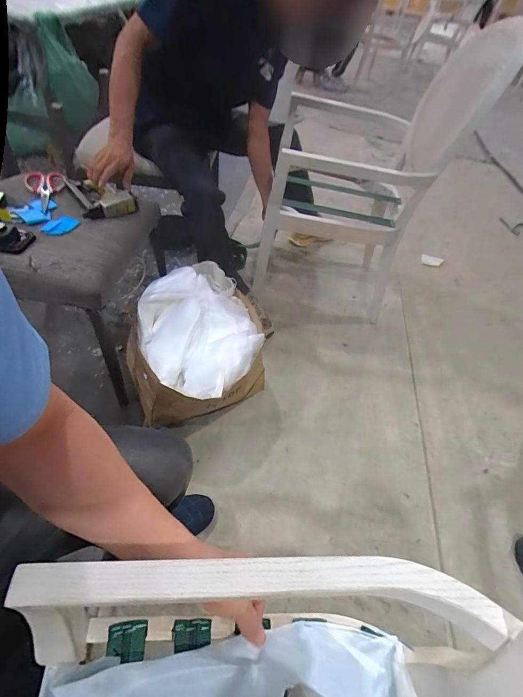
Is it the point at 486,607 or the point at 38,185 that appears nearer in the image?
the point at 486,607

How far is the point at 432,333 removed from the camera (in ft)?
4.950

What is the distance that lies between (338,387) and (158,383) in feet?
2.121

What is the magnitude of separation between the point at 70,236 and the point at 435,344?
4.412 ft

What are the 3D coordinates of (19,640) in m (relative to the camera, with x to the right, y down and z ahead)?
(-0.433, 0.523, 0.642)

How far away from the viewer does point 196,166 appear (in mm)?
1108

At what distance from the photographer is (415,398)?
1.274 meters

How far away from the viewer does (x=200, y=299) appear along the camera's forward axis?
3.611ft

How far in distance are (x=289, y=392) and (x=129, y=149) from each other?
862 mm

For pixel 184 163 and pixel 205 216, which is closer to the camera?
pixel 184 163

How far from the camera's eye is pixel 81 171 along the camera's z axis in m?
1.168

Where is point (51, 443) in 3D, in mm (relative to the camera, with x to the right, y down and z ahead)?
(-219, 99, 374)

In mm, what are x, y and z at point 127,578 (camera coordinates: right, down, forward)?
(-118, 201, 314)

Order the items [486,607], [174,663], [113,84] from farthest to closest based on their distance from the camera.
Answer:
[113,84], [174,663], [486,607]

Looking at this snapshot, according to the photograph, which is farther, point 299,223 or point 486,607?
point 299,223

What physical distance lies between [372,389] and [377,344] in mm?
232

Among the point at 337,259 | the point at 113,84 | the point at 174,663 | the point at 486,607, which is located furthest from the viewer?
the point at 337,259

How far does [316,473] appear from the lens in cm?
102.6

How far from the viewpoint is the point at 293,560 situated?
1.132ft

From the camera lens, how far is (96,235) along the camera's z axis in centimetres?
87.8

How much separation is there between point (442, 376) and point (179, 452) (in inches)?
46.22

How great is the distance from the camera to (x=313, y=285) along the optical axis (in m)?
1.597

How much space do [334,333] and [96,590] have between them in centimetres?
121.9
